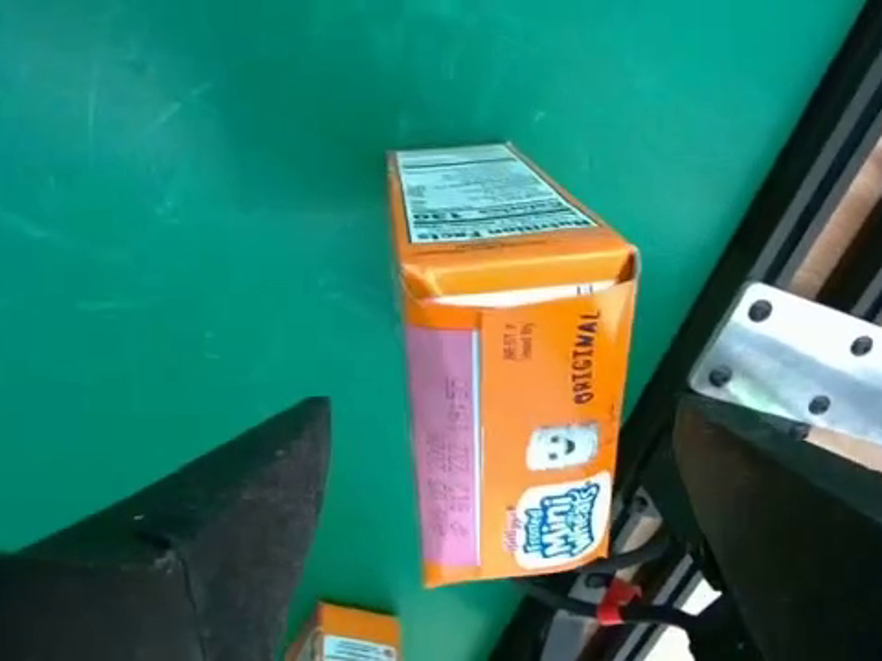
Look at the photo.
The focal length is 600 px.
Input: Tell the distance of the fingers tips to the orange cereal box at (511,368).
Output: 0.6 in
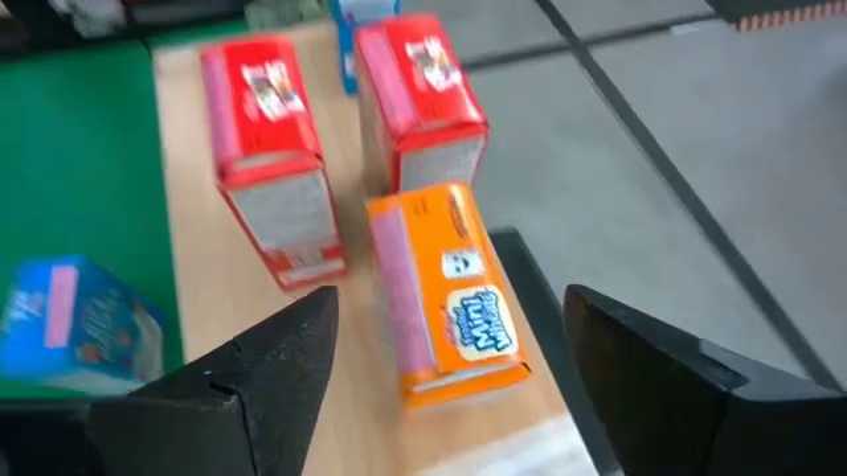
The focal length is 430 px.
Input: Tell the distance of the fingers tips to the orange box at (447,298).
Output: 1.1 in
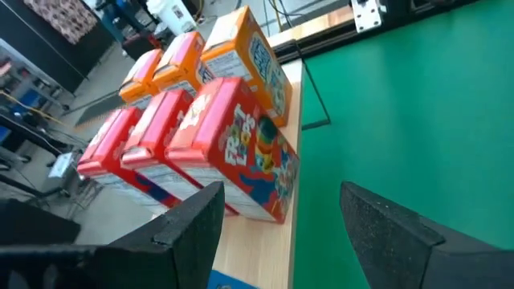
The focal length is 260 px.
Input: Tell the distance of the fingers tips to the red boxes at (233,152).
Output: 3.3 in
